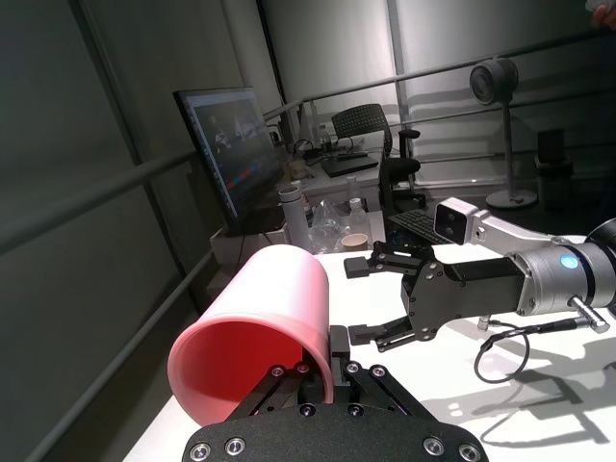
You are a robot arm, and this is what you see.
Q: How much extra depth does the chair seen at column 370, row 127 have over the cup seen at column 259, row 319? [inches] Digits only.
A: 107.7
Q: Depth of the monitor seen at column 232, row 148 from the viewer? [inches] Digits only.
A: 44.7
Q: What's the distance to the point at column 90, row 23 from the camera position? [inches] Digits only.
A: 45.8
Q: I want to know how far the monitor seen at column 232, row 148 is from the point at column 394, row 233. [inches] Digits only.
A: 25.6
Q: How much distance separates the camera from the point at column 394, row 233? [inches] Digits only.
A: 54.3
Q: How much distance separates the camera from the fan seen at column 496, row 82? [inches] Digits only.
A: 89.5
